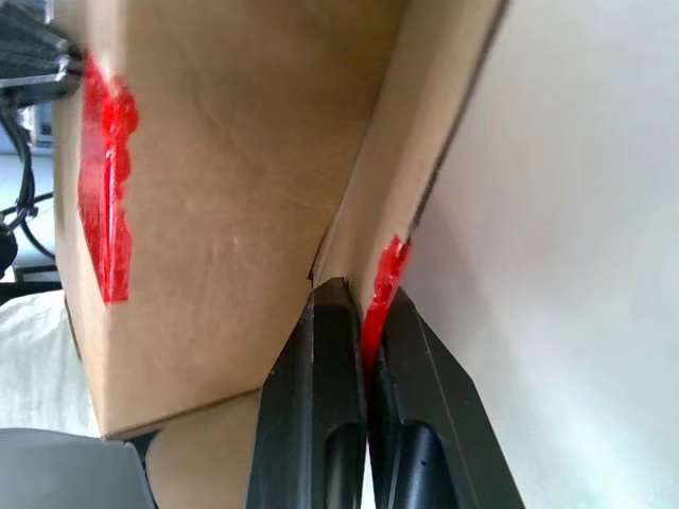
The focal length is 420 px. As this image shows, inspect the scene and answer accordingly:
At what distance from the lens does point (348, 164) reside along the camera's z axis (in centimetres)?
9.5

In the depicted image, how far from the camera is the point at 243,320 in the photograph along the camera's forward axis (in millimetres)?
108

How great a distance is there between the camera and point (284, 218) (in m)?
0.096

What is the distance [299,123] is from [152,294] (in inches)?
1.91

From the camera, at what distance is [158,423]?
11.9cm

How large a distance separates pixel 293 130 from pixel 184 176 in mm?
23

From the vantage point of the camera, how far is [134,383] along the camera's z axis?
106 millimetres

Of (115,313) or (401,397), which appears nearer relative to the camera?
(401,397)

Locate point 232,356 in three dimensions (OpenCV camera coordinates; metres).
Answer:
(-0.028, 0.028, 0.115)

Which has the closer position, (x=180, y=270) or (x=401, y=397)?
(x=401, y=397)

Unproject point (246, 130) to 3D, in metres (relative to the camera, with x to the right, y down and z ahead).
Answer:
(-0.016, -0.023, 0.079)

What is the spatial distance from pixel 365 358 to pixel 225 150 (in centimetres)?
4.6

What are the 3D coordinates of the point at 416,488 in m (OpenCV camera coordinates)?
(0.012, 0.034, 0.061)

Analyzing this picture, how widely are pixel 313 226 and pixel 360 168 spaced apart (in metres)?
0.018

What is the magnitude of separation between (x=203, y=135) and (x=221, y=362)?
0.216 feet

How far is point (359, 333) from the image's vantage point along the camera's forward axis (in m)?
0.068

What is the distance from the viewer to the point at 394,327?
2.66 inches

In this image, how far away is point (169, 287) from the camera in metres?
0.092

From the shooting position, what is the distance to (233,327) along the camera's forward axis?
0.108 metres

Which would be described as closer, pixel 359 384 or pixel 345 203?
pixel 359 384

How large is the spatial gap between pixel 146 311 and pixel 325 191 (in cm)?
4.9
